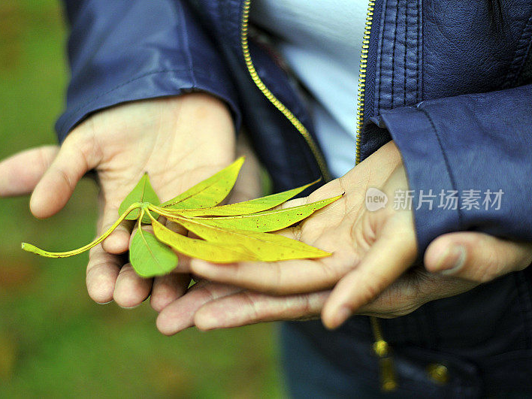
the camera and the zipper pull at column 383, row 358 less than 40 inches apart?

yes

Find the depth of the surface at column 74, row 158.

18.7 inches

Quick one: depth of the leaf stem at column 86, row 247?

17.0 inches

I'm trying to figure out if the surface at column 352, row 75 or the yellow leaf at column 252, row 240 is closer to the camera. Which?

the yellow leaf at column 252, row 240

